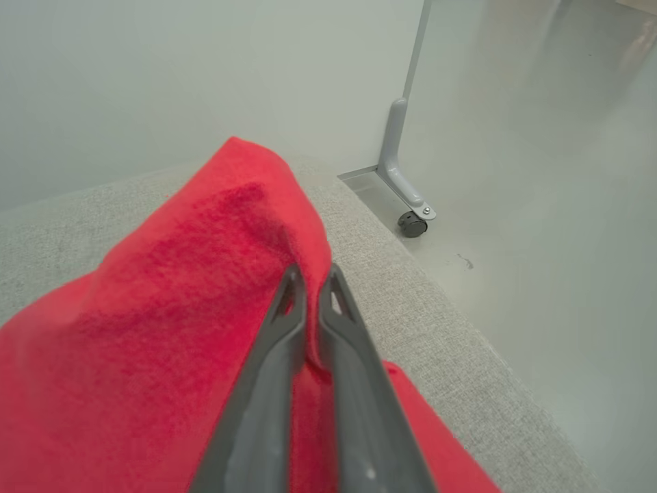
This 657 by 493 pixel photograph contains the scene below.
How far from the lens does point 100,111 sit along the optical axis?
48.4 cm

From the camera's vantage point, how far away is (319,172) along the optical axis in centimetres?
35.9

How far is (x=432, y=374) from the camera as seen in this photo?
0.721ft

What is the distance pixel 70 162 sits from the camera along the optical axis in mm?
511

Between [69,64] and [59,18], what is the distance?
0.06m

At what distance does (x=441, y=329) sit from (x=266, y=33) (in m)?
0.52

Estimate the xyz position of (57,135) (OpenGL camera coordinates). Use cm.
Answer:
(-41.5, 17.1, -47.5)

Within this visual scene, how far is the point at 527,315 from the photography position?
0.58 metres

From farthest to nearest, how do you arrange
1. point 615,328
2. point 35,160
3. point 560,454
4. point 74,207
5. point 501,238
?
point 501,238 → point 615,328 → point 35,160 → point 74,207 → point 560,454

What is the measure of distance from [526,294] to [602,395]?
175 millimetres

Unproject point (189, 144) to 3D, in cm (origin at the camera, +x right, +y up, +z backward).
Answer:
(-25.1, 18.4, -58.9)

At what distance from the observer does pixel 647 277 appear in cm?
65.6

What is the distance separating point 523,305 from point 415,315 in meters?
0.44

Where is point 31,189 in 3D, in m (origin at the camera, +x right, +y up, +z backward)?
(-0.488, 0.094, -0.506)

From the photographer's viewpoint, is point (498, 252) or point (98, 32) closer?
point (98, 32)

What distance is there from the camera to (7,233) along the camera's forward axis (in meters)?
0.24

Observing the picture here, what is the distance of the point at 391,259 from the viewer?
28.2 centimetres

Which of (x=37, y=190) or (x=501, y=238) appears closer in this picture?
(x=37, y=190)

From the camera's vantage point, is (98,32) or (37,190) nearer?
(98,32)

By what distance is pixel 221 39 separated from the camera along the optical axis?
19.73 inches

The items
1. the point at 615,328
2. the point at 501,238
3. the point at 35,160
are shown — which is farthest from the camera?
the point at 501,238

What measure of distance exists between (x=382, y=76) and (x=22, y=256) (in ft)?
2.20

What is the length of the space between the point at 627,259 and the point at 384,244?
2.156 feet
